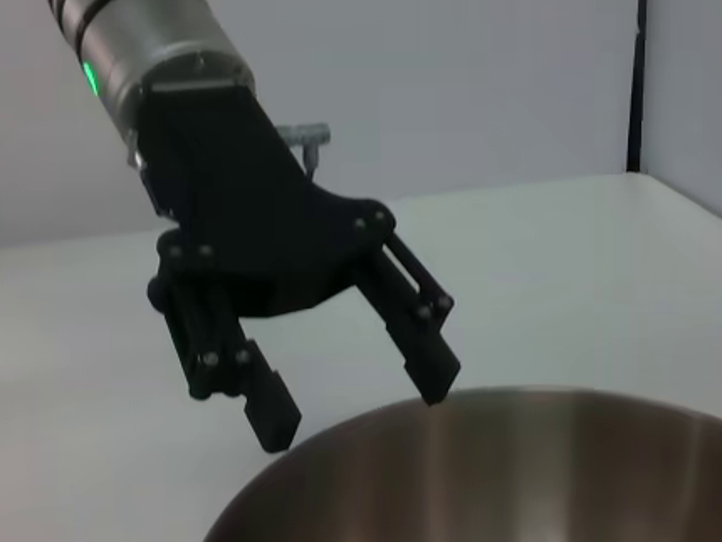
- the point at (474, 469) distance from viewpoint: 417 mm
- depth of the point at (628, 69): 916 mm
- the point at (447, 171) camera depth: 910 mm
